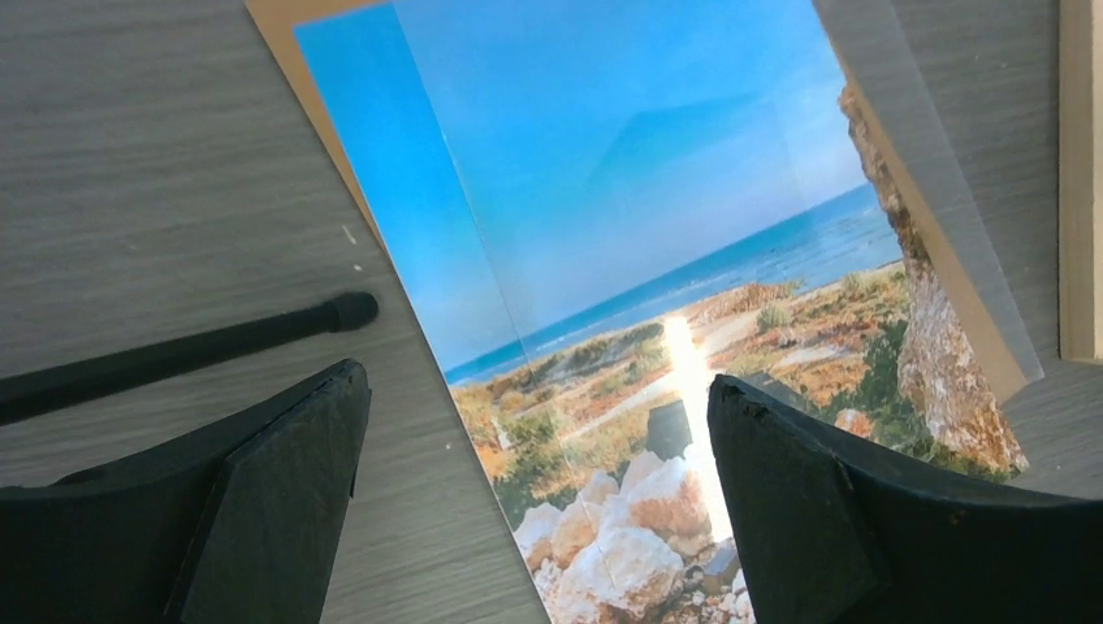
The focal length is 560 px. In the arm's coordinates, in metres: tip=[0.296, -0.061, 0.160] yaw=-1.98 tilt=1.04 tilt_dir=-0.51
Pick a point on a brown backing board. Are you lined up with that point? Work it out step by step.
Brown backing board: pixel (277, 26)
Where the gripper would land if lowered straight down: (496, 392)
Offset right in the picture ≈ -0.119 m
Offset up in the picture ≈ 0.188 m
Picture right, in the arm's axes = (cos(yaw), sin(yaw)) = (cos(-1.98), sin(-1.98)) = (-0.398, -0.917)
Picture up, in the arm's axes = (-sin(yaw), cos(yaw)) = (0.917, -0.398)
Move = offset right · picture right + offset up · picture up = -0.119 · (-0.398, -0.917) + 0.188 · (0.917, -0.398) = (0.220, 0.034) m
New position = tip + move = (0.296, -0.061) + (0.220, 0.034) = (0.516, -0.027) m
Length of the move = √(0.220² + 0.034²) = 0.223 m
Lined up (within 0.02 m)? 0.223 ≥ 0.02, so no
